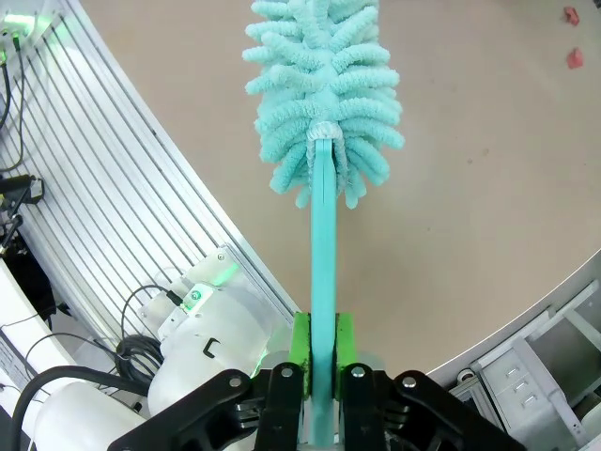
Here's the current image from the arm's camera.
Q1. what is distance of pixel column 417, row 223 to the camera
[A] 36 centimetres [B] 19 centimetres
A1. [A] 36 centimetres

Q2. From the camera's point of view, is pixel column 352, row 45 more than 5.3 centimetres away?
[A] No [B] Yes
A2. [B] Yes

Q3. need distance pixel column 233, row 26 to pixel column 417, row 223
[A] 58 centimetres [B] 29 centimetres [C] 41 centimetres
A3. [B] 29 centimetres

Q4. Report the depth value at pixel column 515, row 174.
[A] 32 centimetres [B] 15 centimetres
A4. [A] 32 centimetres

